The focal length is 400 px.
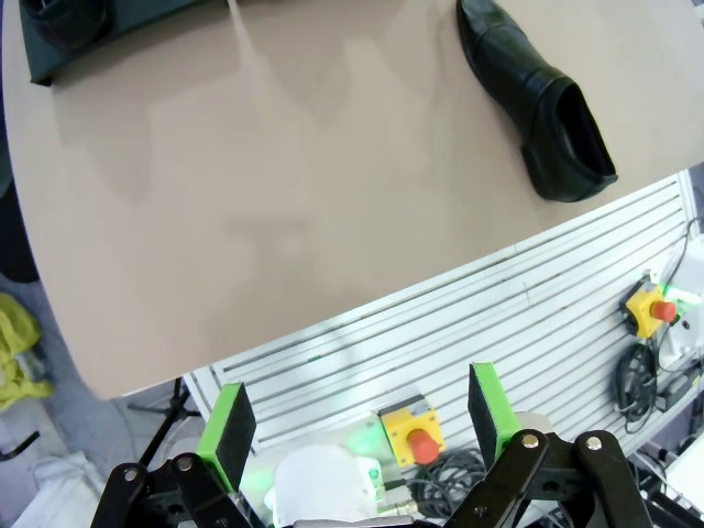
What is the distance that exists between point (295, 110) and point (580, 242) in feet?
1.68

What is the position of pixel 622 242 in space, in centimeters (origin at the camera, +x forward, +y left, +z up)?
(63.1, -49.1, 5.2)

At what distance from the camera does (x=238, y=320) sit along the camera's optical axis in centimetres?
39.3

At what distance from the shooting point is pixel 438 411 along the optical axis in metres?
0.60

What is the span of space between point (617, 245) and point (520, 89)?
435 mm

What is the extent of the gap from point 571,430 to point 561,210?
0.47 m

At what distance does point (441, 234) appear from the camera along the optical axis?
0.42 meters

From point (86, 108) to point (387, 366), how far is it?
52.1 cm

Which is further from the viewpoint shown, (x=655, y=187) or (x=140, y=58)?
(x=655, y=187)

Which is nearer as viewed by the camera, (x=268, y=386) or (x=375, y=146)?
(x=375, y=146)

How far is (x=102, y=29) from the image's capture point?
0.887 ft

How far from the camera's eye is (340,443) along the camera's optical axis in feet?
1.84

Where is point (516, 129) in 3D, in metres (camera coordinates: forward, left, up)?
(0.426, -0.187, 0.166)

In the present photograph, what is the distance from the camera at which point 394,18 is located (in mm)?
388

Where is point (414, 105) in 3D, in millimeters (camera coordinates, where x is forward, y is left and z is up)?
(403, -61, 178)

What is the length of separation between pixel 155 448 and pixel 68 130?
2.064 ft

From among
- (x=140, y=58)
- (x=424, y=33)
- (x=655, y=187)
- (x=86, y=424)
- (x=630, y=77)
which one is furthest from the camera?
(x=86, y=424)

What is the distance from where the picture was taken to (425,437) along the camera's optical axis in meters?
0.51

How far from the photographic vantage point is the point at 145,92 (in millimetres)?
350

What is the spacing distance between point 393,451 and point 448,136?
431mm

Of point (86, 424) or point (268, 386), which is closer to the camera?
point (268, 386)

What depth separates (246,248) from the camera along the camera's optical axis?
0.39 m

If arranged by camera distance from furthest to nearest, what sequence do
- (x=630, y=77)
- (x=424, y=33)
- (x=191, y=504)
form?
(x=630, y=77)
(x=424, y=33)
(x=191, y=504)
